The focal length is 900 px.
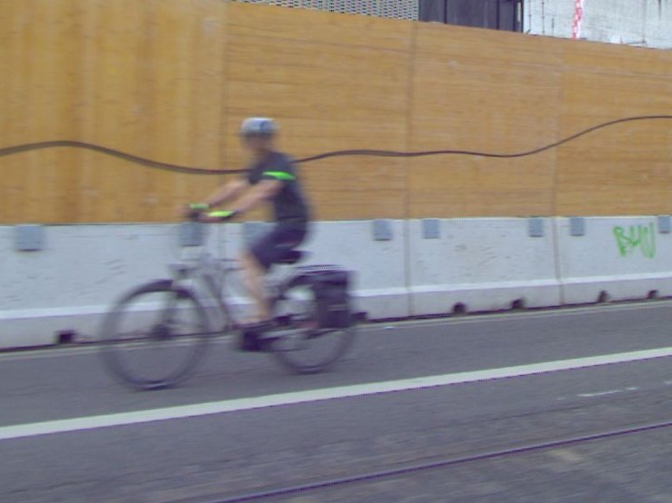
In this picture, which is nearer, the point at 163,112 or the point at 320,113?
the point at 163,112

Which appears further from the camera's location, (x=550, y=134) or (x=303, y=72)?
(x=550, y=134)

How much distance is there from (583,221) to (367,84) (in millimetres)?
3250

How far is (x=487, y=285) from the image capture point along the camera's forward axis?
9.79m

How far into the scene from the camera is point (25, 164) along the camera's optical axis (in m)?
7.81

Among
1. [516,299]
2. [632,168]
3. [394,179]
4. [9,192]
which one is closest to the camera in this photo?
[9,192]

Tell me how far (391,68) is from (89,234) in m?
3.36

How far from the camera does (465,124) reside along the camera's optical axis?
379 inches

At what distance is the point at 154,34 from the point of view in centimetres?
809

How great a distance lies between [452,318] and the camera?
9.47 metres

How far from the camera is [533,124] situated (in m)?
10.0

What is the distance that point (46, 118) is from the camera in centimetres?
784

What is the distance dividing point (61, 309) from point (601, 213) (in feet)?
20.3

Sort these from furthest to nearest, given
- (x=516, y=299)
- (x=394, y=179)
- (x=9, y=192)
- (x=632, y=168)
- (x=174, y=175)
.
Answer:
(x=632, y=168) → (x=516, y=299) → (x=394, y=179) → (x=174, y=175) → (x=9, y=192)

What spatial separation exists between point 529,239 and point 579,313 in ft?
3.75

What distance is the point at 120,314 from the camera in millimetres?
8152

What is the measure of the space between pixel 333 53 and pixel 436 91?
4.10 ft

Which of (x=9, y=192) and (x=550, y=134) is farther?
(x=550, y=134)

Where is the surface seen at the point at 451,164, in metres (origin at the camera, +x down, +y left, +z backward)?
(-0.91, -1.27, -9.66)

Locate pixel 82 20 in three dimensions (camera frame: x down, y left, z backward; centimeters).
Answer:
(-193, 217, -780)

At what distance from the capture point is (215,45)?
834 cm

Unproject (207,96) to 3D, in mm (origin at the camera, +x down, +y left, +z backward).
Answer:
(-1393, 1176, -8372)

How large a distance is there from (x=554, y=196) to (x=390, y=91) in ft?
8.22
